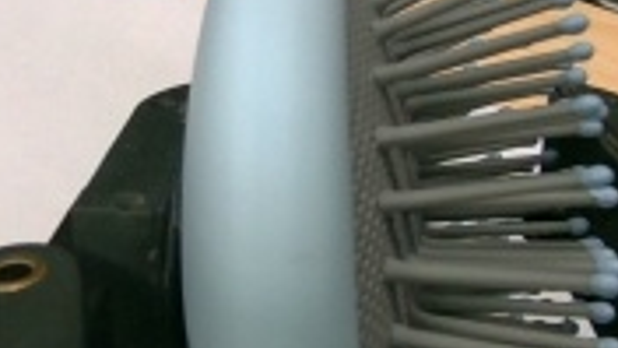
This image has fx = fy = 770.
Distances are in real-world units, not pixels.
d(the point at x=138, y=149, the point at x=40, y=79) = 0.291 meters.
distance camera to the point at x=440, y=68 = 0.089 meters.
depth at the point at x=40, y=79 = 0.355 meters.
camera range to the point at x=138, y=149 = 0.087 meters.
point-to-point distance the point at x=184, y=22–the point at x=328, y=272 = 0.319 meters.
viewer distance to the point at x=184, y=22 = 0.369 meters.
